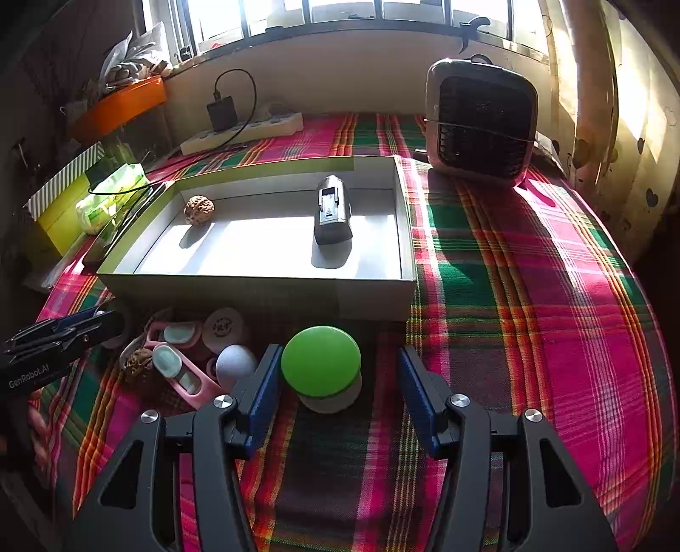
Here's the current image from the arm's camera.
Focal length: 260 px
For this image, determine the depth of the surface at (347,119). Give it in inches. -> It's about 17.1 inches away.
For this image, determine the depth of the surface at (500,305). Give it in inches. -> It's about 5.7 inches away.
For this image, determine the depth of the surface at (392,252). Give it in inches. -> It's about 7.0 inches away.
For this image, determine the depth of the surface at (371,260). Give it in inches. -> It's about 6.9 inches away.
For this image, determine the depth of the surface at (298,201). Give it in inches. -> It's about 9.2 inches away.
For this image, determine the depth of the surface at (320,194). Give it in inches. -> It's about 7.7 inches away.
